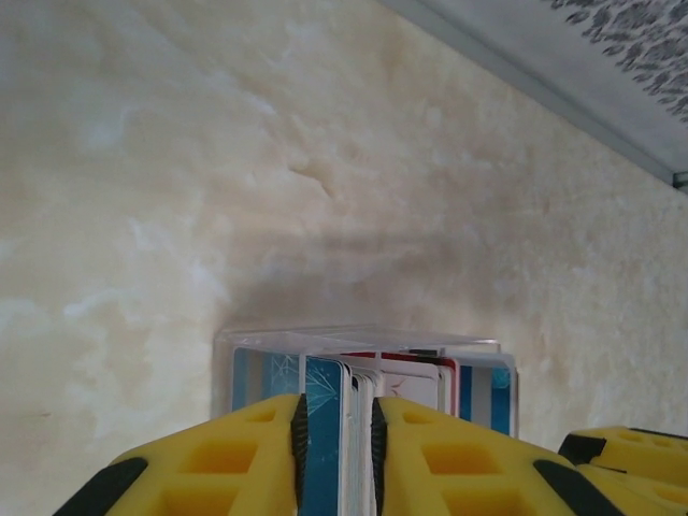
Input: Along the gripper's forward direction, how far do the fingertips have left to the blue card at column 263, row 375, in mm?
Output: 64 millimetres
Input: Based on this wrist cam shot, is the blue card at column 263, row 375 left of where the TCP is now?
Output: yep
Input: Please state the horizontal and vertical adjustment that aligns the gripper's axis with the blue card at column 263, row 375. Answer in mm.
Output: 31 millimetres to the left and 45 millimetres down
